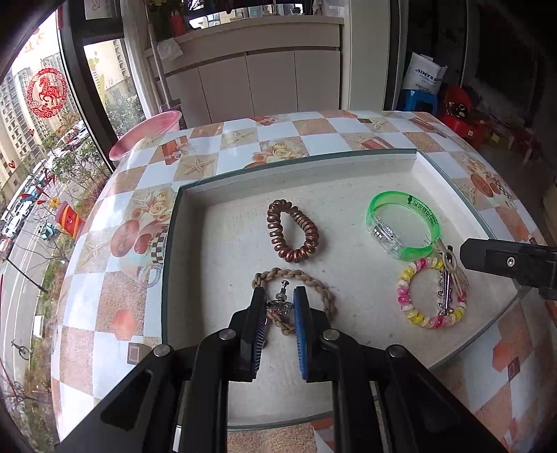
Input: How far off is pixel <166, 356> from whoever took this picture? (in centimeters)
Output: 6.1 cm.
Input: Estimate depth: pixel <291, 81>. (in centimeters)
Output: 107.4 cm.
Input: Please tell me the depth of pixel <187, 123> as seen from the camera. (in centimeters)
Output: 118.3 cm.
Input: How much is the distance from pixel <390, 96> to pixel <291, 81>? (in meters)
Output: 0.656 m.
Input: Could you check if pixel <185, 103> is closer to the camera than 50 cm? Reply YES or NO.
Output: NO.
